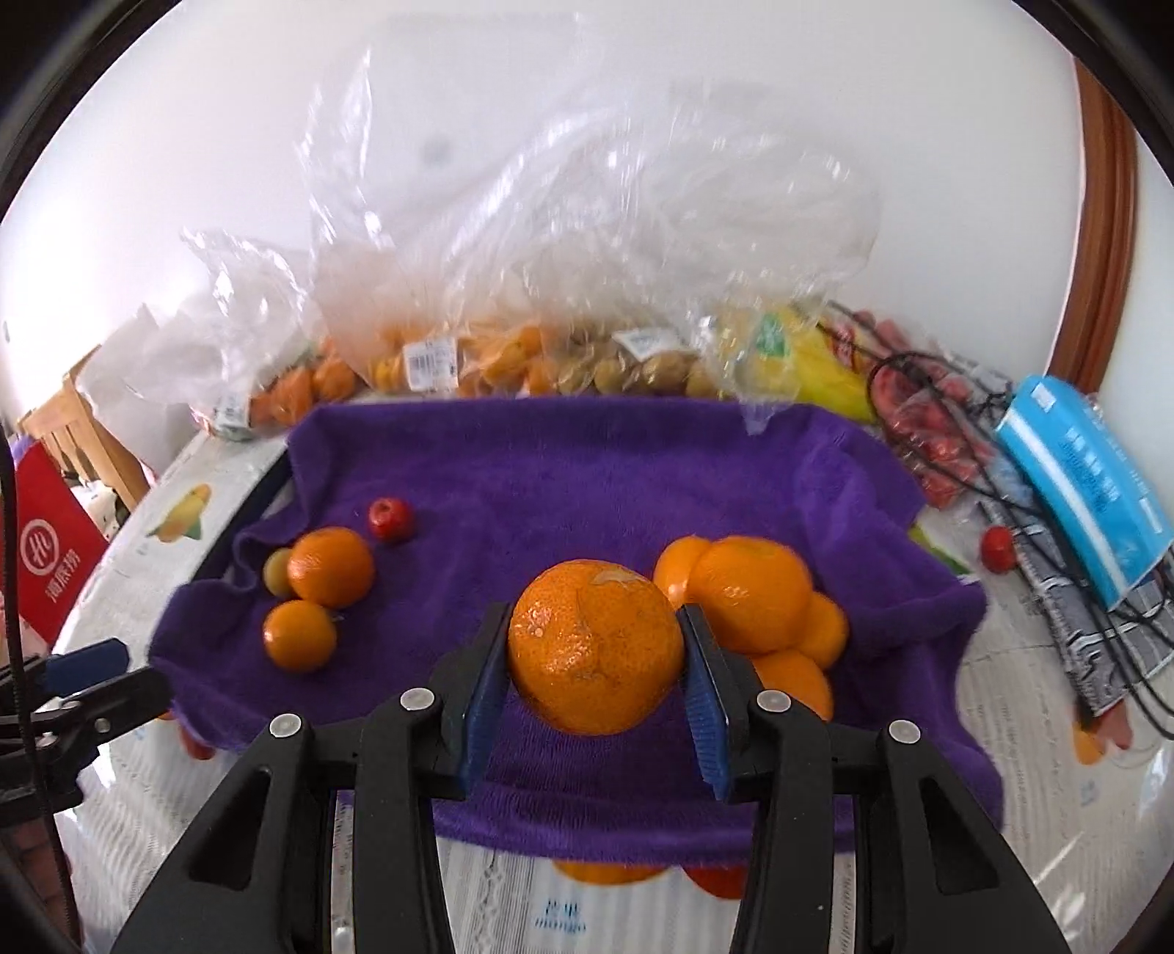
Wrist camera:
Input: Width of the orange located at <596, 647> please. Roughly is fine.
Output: roughly 4 centimetres
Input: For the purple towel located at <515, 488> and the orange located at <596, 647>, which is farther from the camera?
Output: the purple towel
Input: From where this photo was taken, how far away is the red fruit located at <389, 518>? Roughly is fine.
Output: It's roughly 21 centimetres from the lens.
